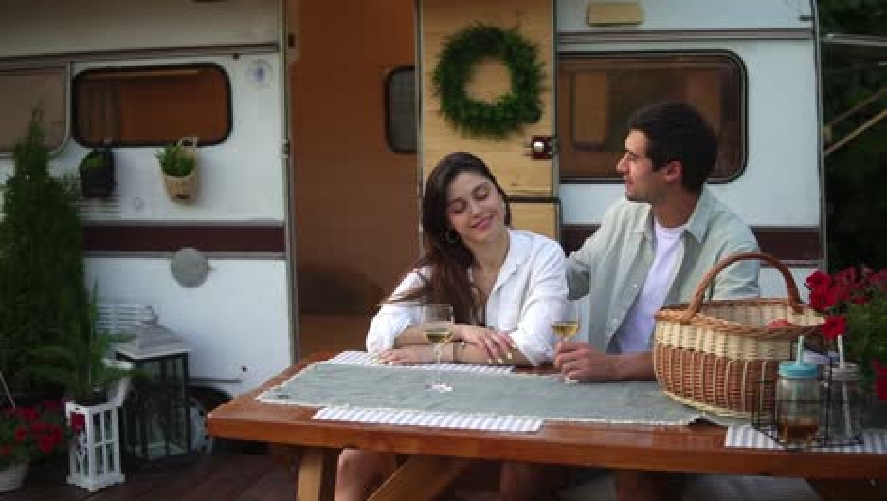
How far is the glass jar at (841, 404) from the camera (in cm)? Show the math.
Opposite edges: (836, 363), (841, 446)
Physical span ≈ 17.4 cm
Apparent span = √((841 - 836)² + (446 - 363)²) = 83 px
Focal length ≈ 1050 px
Depth = focal length · physical span / apparent span = 1050 · 17.4 / 83 = 220.1 cm
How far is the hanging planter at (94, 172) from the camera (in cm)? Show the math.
Opposite edges: (96, 147), (96, 198)
Physical span ≈ 26.0 cm
Apparent span = 198 - 147 = 51 px
Depth = focal length · physical span / apparent span = 1050 · 26.0 / 51 = 535.3 cm
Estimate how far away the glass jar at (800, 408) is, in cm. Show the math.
Opposite edges: (797, 360), (797, 444)
Physical span ≈ 17.4 cm
Apparent span = 444 - 360 = 84 px
Depth = focal length · physical span / apparent span = 1050 · 17.4 / 84 = 217.5 cm
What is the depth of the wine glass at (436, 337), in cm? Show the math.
Opposite edges: (438, 303), (436, 391)
Physical span ≈ 23.2 cm
Apparent span = √((438 - 436)² + (391 - 303)²) = 88 px
Depth = focal length · physical span / apparent span = 1050 · 23.2 / 88 = 276.8 cm
